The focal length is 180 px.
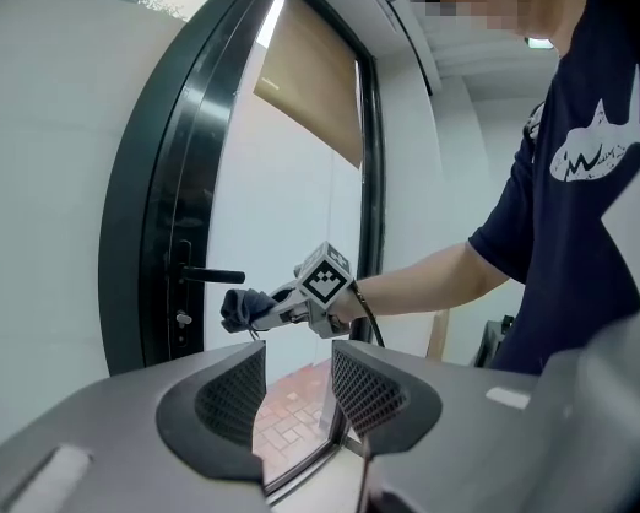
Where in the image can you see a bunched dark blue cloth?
[244, 307]

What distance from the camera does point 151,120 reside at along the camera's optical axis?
0.594ft

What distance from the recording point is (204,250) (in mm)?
323

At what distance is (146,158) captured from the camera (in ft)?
0.62

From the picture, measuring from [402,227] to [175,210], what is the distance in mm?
907

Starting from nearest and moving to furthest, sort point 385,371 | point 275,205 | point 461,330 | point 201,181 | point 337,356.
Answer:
point 385,371
point 337,356
point 201,181
point 275,205
point 461,330

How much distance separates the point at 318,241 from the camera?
61.8cm

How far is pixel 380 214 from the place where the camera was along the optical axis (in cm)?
90.8

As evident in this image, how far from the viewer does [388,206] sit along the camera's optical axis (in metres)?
0.92

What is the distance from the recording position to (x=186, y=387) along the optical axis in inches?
2.01

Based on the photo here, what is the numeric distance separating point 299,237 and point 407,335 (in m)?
0.72

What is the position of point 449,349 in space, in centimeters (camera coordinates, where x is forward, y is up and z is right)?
(108.9, -62.6, 90.3)

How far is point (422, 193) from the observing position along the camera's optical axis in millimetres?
833

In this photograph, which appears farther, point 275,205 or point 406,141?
point 406,141

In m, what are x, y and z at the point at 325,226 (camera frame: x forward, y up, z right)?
(0.644, 0.105, 0.020)

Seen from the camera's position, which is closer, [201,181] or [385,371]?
[385,371]

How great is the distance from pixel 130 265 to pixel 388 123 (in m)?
1.23

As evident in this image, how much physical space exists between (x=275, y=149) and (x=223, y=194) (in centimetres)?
20.2
